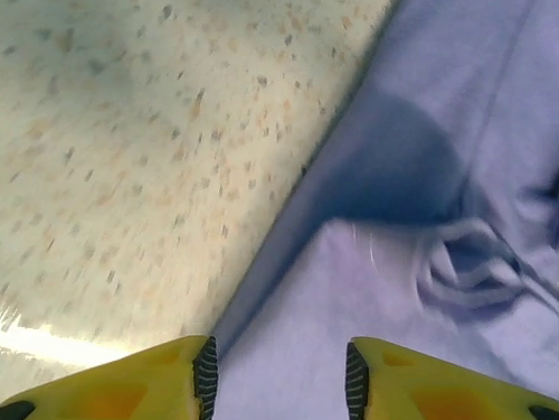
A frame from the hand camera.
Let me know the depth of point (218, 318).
roughly 6.5 inches
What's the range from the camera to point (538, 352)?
roughly 8.4 inches
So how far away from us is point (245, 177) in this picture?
roughly 6.0 inches
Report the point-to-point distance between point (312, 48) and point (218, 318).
roughly 4.1 inches
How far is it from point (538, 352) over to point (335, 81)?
roughly 6.6 inches
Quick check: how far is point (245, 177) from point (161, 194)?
roughly 1.1 inches
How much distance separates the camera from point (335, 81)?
roughly 6.0 inches
